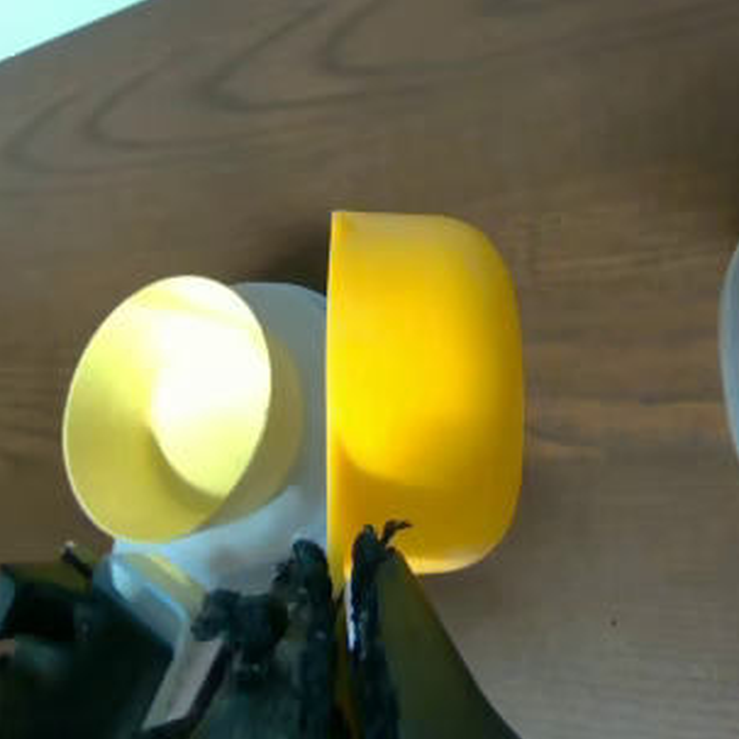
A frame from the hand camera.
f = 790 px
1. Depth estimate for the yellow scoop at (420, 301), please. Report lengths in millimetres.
113 millimetres
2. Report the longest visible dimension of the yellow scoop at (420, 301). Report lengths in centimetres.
5.4 centimetres
